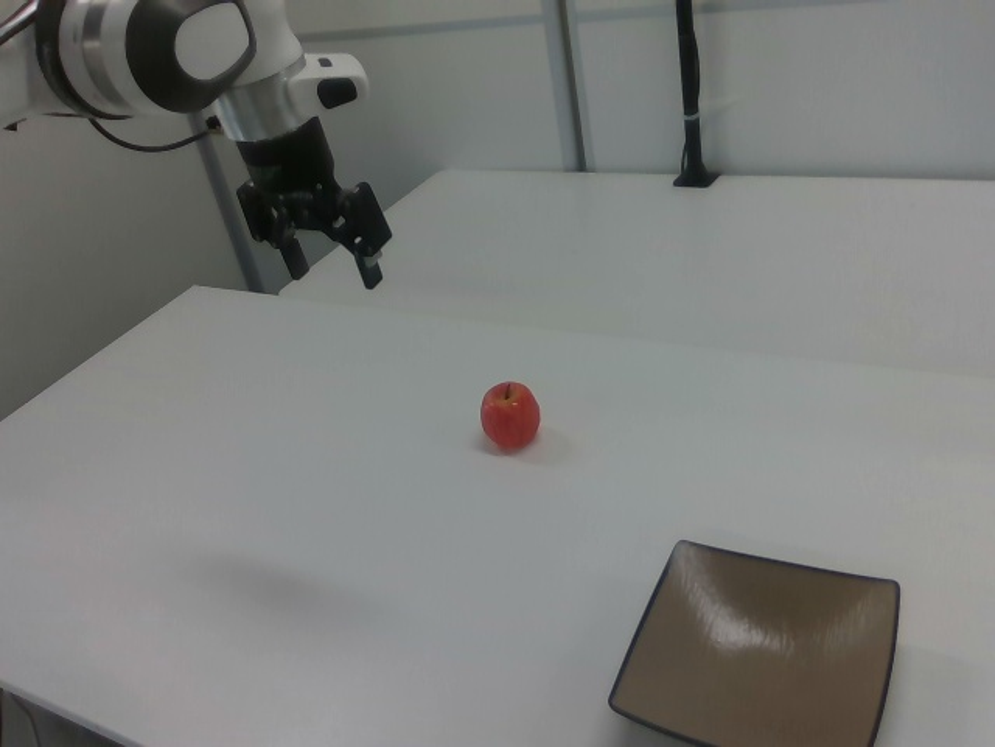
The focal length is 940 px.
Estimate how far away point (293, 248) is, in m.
0.930
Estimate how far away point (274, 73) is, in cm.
76.6
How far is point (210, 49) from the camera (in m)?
0.686
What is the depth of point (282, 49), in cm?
76.5
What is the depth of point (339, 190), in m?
0.847
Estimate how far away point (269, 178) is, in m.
0.821
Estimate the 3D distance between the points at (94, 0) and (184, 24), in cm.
7.3
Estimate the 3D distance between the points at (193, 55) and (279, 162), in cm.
14.5
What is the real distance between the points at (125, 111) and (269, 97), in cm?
11.5
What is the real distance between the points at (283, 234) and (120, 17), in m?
0.271
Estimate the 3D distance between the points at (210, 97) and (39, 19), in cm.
13.5
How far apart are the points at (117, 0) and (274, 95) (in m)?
0.141
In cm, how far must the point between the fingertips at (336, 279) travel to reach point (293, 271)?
4.6
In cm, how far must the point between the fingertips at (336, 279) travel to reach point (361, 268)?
5.4
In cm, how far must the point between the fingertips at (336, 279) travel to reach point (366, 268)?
5.5
